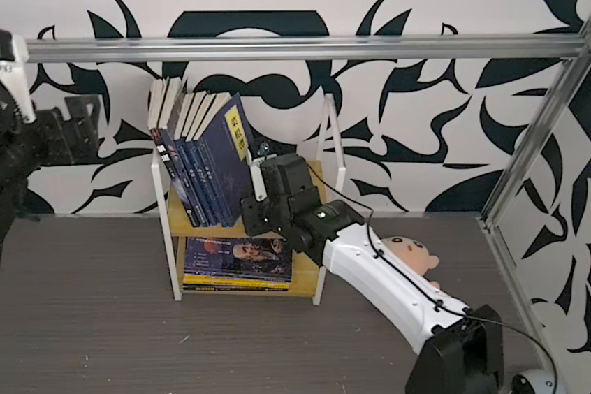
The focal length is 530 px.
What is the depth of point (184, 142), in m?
0.816
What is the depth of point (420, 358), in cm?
56.7
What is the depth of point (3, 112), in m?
0.583
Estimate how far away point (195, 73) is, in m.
1.019
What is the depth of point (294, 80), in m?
1.034
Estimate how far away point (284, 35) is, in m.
0.959
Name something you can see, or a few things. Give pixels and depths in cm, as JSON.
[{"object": "purple book orange calligraphy", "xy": [165, 140], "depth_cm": 80.4}]
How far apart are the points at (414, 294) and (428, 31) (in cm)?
60.7
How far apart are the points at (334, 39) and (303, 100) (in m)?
0.137
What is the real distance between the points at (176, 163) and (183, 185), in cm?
4.3
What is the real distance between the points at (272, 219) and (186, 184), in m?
0.177
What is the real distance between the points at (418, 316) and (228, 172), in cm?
43.9
